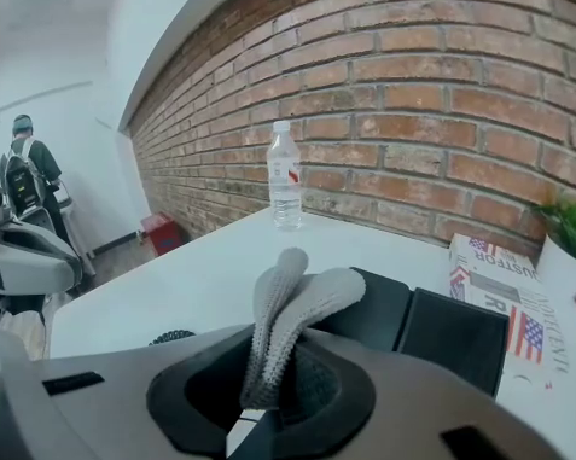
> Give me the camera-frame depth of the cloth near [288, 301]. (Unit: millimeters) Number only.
102
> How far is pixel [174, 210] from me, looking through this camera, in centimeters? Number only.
127.6
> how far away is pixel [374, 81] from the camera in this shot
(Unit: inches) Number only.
11.3
